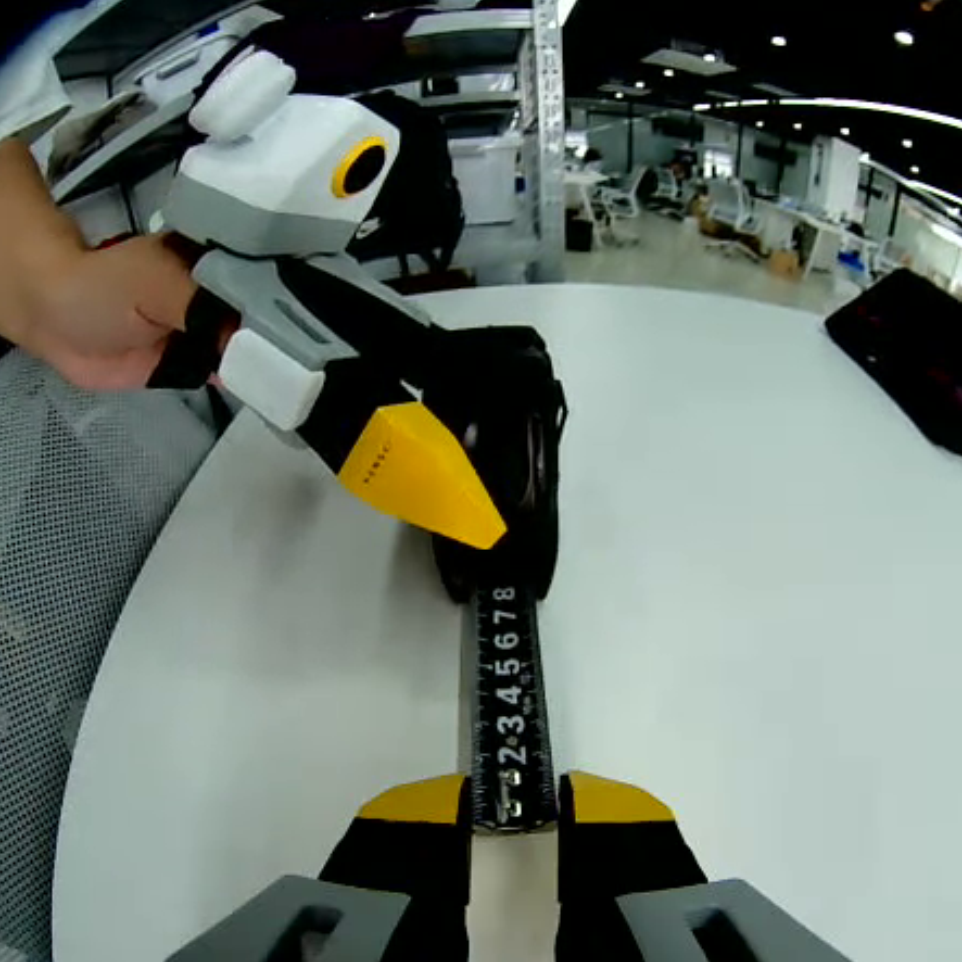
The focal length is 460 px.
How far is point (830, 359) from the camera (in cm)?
35.1
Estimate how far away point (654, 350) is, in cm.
33.3
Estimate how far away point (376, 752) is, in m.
0.143
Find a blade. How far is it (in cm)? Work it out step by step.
Location: (507, 689)
Opposite edges: (477, 710), (546, 706)
Size in the image = √((546 - 477)² + (710 - 706)²) = 69 px
Actual size ≈ 1.9 cm
Distance from the camera = focal length · actual size / size in the image = 460 · 1.9 / 69 = 12.7 cm
